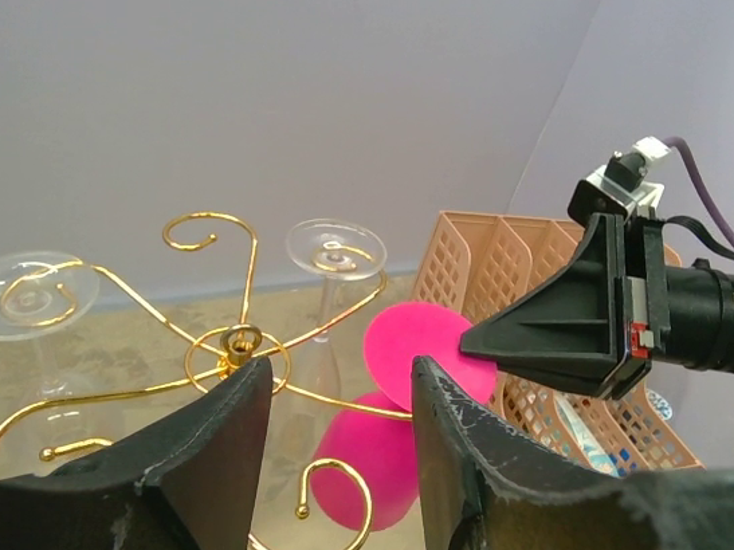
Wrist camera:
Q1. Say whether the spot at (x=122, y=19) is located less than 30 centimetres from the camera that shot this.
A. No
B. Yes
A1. A.

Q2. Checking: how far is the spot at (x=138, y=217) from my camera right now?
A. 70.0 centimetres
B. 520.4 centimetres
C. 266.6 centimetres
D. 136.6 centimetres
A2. A.

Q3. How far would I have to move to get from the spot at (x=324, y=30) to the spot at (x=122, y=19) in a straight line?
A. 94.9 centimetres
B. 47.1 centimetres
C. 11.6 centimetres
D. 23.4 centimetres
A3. D.

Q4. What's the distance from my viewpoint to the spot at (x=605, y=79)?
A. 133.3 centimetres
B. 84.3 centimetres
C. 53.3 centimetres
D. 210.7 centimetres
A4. B.

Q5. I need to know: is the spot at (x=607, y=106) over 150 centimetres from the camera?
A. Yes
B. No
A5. B.

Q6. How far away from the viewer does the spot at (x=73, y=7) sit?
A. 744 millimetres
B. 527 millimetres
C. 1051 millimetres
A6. B.

